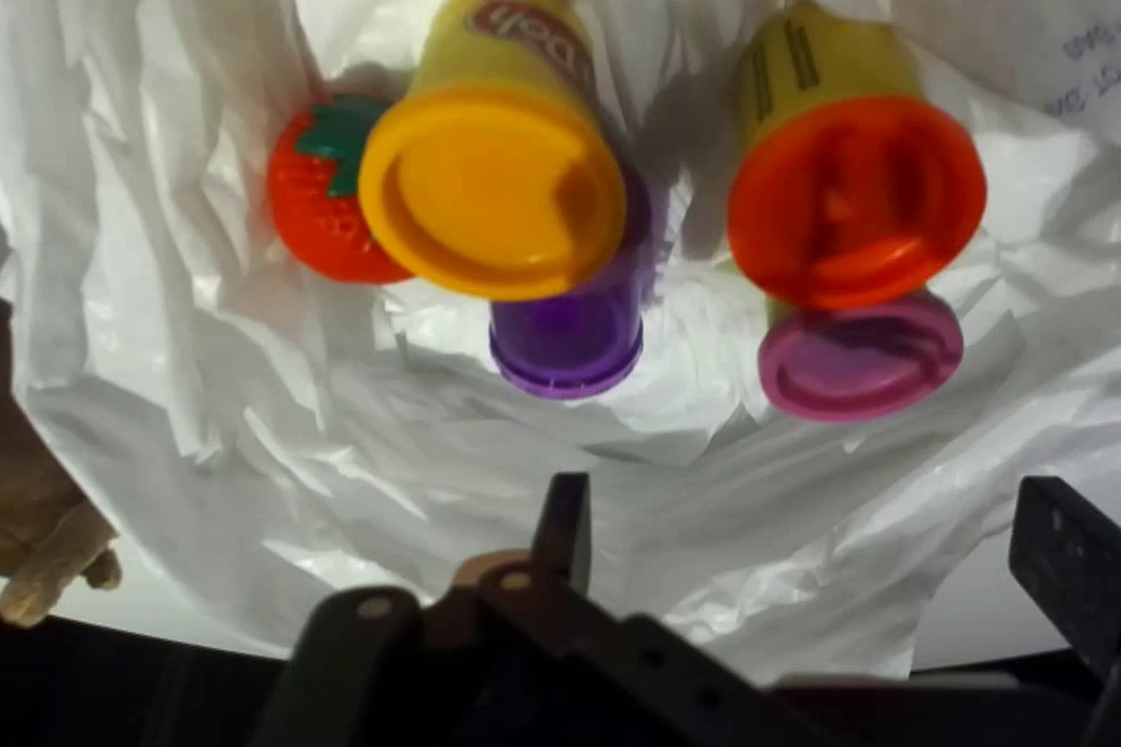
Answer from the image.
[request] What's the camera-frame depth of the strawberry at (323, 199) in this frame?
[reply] 17.6 cm
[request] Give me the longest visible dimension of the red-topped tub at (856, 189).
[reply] 6.6 cm
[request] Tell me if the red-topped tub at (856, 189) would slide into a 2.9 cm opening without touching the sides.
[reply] no
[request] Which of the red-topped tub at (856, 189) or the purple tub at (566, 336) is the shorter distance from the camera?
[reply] the red-topped tub
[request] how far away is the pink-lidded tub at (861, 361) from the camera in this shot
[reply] 20.6 cm
